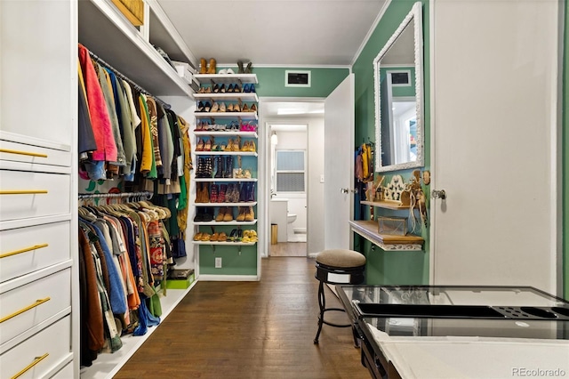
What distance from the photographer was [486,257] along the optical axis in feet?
3.35

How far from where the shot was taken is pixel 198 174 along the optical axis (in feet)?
9.45

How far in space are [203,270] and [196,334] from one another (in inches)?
47.9

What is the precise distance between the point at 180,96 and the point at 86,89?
161 centimetres

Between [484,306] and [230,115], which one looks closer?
[484,306]

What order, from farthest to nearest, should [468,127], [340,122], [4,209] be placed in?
[340,122] > [468,127] > [4,209]

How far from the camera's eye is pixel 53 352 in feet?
3.63

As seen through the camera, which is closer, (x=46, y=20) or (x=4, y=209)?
(x=4, y=209)

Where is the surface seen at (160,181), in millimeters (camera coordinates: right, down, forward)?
(-1200, -82, 2441)

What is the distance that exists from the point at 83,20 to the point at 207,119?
5.03ft

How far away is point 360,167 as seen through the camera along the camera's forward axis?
2494mm

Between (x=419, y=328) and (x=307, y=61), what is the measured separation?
3.07 meters

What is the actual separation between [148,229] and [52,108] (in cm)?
114

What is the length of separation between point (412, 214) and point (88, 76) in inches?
77.1

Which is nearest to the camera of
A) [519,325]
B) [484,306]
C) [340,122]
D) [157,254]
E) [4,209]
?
[519,325]

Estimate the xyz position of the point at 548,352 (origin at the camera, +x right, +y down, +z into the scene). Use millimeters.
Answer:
(493, 305, 472)

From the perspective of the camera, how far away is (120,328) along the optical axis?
1.75 metres

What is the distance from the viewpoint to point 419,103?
4.92 ft

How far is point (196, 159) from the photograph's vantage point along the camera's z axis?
293 cm

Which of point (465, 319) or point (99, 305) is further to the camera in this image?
point (99, 305)

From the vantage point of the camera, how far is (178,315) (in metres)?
2.15

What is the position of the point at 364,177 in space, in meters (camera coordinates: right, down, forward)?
(0.76, -0.12, 2.42)

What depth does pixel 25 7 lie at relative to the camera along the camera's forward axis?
1190 millimetres
